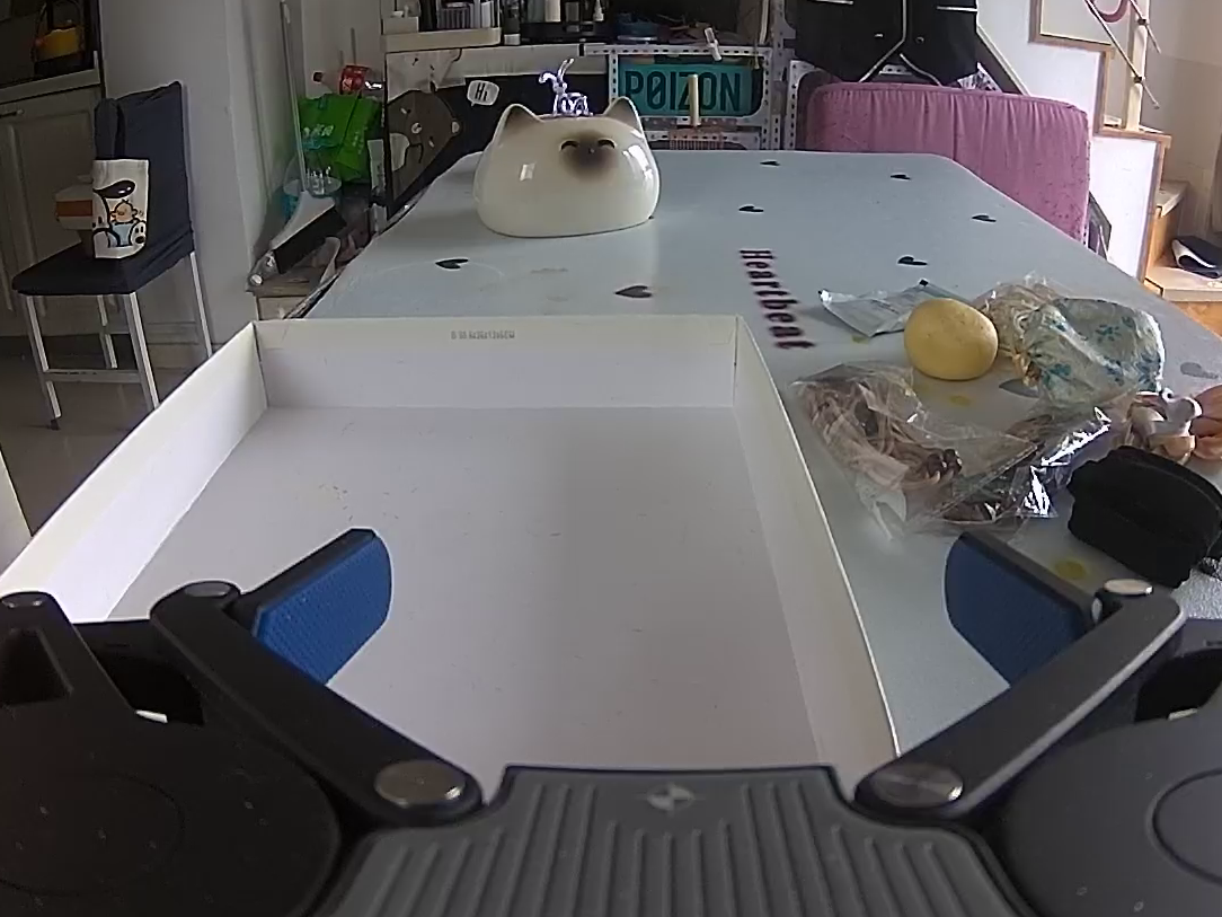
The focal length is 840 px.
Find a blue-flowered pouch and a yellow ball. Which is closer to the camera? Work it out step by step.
Blue-flowered pouch: at (1094, 349), depth ≈ 43.0 cm
Yellow ball: at (949, 340), depth ≈ 47.6 cm
Depths: 43.0 < 47.6
Answer: blue-flowered pouch
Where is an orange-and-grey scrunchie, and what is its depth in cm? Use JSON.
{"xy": [1206, 422], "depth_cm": 38.0}
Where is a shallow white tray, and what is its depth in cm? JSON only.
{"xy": [265, 411], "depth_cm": 42.8}
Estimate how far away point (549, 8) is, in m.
2.00
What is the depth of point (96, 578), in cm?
25.9
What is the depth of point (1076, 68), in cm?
201.6
